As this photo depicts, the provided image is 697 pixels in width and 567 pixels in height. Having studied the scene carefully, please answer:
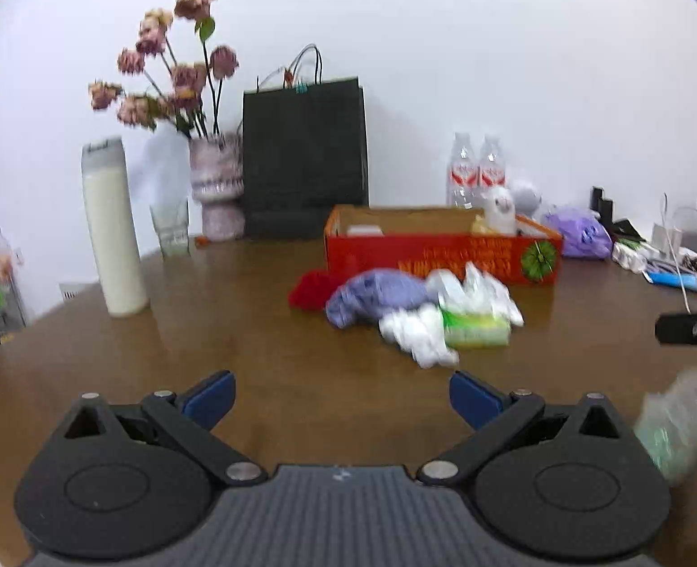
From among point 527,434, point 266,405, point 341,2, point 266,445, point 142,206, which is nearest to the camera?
point 527,434

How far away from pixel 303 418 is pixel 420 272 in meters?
0.251

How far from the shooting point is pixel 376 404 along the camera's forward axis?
8.72 inches

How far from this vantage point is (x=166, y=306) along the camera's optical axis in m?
0.381

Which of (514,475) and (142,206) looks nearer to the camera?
(514,475)

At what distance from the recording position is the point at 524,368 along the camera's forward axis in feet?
0.806

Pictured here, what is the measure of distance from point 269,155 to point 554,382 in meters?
0.613

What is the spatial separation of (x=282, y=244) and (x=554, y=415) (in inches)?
23.50

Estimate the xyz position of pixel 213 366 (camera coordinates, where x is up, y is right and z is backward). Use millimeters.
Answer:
(-70, -115, -265)

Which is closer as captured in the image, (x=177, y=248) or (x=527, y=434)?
(x=527, y=434)

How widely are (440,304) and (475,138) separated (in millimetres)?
527

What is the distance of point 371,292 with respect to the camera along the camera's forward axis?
0.291 meters

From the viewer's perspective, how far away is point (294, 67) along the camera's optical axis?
25.36 inches

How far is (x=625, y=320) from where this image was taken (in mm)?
301

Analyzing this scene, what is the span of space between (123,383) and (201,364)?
0.250ft

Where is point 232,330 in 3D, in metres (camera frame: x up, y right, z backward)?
(-0.047, -0.118, -0.325)

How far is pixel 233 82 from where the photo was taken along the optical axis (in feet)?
2.201

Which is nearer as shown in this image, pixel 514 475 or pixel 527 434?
pixel 514 475

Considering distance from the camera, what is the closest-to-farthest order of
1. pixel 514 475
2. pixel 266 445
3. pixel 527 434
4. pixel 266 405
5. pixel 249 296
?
pixel 514 475 < pixel 527 434 < pixel 266 445 < pixel 266 405 < pixel 249 296

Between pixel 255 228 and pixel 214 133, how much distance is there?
226 millimetres

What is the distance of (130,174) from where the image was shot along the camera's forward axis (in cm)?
78.7

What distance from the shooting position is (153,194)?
80.0 centimetres

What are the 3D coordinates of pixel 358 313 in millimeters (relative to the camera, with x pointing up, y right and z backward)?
(-27, 9, -306)
